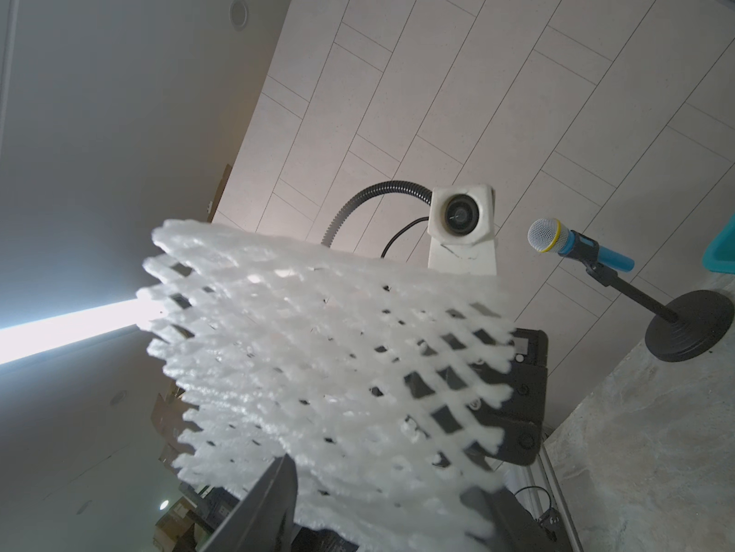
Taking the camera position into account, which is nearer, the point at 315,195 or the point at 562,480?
the point at 562,480

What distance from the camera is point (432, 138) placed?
0.667 m

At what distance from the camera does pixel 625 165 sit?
0.560 meters

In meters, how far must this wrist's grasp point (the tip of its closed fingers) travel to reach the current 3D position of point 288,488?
0.027

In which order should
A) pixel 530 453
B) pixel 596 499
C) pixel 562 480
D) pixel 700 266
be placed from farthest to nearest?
pixel 700 266 > pixel 562 480 > pixel 596 499 > pixel 530 453

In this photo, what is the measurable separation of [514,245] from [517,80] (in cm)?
29.3

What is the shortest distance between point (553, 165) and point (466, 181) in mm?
162

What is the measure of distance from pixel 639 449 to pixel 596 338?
0.795 feet

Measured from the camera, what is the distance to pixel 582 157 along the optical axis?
0.581 metres

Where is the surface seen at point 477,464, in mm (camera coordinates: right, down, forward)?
(30, 48, 81)

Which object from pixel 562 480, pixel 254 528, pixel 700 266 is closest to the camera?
pixel 254 528

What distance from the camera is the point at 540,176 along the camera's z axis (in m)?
0.610

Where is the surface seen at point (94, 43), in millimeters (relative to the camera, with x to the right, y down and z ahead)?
(-1034, -824, 1255)

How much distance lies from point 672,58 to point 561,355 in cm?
52.0

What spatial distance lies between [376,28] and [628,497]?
2.866ft

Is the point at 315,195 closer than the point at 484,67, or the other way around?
the point at 484,67

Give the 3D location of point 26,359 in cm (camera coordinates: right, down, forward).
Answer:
(-57.4, 13.1, 53.1)

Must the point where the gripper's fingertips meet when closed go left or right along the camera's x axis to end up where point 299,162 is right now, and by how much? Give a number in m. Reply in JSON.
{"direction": "left", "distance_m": 0.171}

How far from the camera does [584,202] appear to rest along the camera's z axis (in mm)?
590

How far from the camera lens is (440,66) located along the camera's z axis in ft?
2.102

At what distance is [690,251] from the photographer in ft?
1.779

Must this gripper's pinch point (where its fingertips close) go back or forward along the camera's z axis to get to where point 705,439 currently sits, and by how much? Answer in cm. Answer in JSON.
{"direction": "forward", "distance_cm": 25.4}

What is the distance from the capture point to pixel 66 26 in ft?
3.851

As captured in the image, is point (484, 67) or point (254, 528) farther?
point (484, 67)

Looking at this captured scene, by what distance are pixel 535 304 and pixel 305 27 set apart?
761 millimetres

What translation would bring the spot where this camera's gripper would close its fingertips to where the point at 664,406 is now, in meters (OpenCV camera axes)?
(0.420, 0.117, 0.324)

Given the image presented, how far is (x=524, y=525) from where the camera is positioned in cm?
6.1
